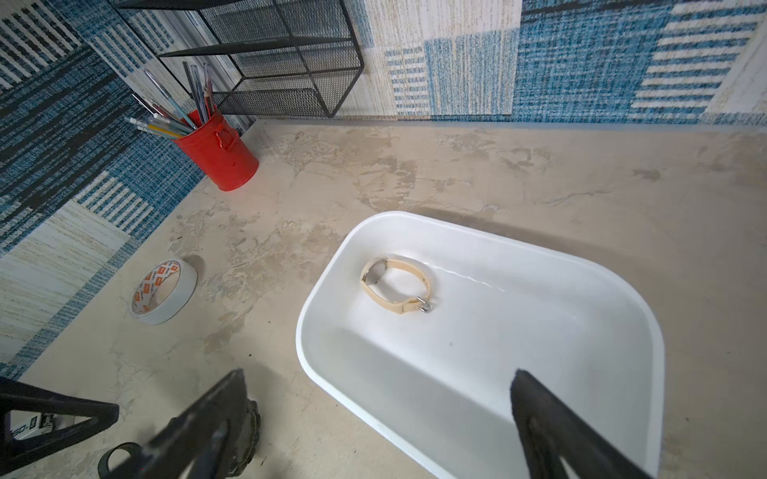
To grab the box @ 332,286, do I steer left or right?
Easy: left.
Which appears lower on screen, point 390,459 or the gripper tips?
Point 390,459 is lower in the camera image.
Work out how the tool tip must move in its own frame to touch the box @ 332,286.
Shift 4.9 cm left, 7.5 cm down and 16.0 cm forward.
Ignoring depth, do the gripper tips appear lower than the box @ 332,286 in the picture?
Yes.
